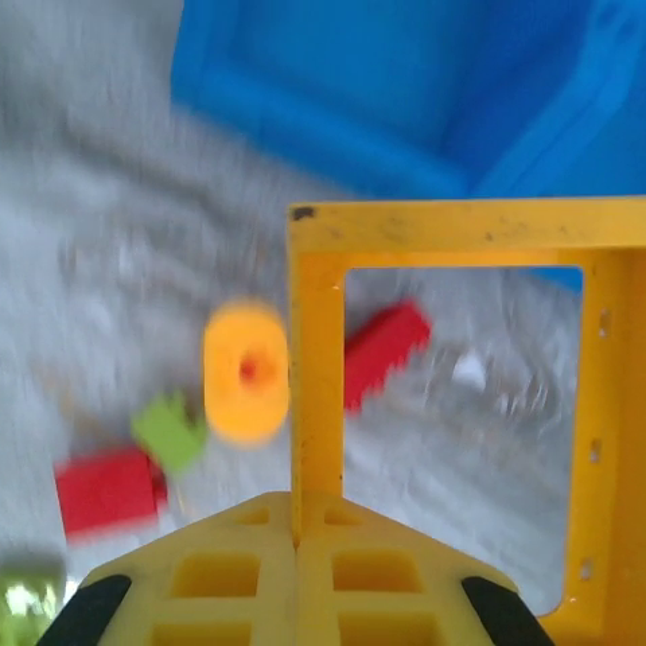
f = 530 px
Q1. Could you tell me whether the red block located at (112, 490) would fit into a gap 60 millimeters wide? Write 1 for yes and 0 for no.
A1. 1

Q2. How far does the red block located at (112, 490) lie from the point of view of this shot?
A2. Around 8.8 inches.

